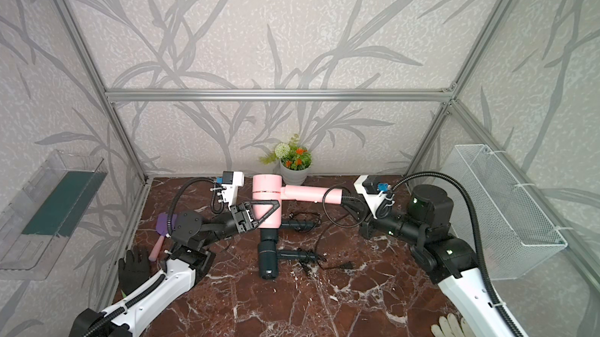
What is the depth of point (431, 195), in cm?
50.5
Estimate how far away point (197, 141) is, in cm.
113.3
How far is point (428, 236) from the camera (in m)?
0.513
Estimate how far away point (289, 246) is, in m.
1.013
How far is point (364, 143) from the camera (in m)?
1.155
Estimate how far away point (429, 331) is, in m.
0.827
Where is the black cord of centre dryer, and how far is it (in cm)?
(292, 214), 108.1 cm
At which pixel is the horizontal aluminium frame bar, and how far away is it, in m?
(430, 94), 0.983 m
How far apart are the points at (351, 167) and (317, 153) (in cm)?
18.2
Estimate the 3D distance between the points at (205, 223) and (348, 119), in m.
0.755
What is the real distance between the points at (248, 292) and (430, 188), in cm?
61.4
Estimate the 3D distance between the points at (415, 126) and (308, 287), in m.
0.745
